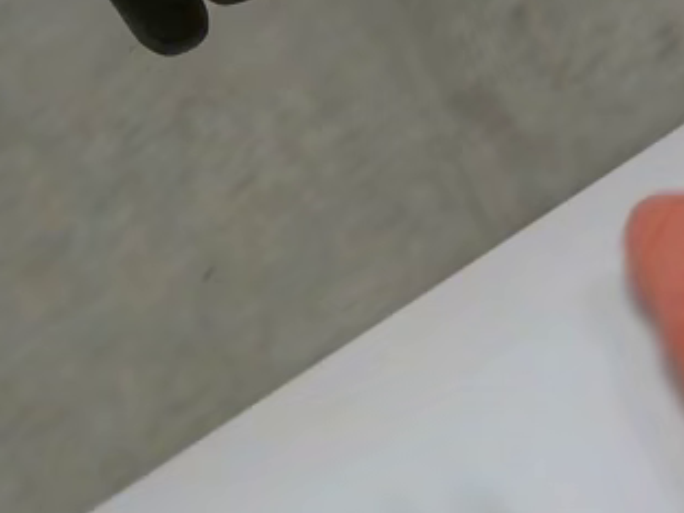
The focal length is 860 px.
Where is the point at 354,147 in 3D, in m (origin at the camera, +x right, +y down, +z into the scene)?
(0.010, -0.082, 0.648)

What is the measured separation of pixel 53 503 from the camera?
632mm

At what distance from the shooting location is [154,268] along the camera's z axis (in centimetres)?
62.8

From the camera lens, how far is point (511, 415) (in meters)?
0.452

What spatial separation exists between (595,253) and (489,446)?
0.184m

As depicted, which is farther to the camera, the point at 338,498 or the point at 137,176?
the point at 137,176

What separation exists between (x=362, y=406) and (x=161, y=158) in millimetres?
224

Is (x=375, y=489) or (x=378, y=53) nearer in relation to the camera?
(x=375, y=489)

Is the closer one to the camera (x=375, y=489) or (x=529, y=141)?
(x=375, y=489)

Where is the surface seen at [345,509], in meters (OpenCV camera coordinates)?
(0.003, 0.131, 0.460)

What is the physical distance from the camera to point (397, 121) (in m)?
0.653

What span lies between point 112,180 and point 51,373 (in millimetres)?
138

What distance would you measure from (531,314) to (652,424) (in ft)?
0.503

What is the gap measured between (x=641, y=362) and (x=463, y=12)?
0.335 m

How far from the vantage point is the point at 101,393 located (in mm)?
631

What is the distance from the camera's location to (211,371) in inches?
25.42

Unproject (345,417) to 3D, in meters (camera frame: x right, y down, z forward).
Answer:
(0.004, 0.099, 0.546)

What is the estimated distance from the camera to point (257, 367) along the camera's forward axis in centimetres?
65.3

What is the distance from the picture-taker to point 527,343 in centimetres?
50.8

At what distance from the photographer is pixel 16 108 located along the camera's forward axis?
59.5 cm

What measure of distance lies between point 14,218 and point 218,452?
0.677 feet
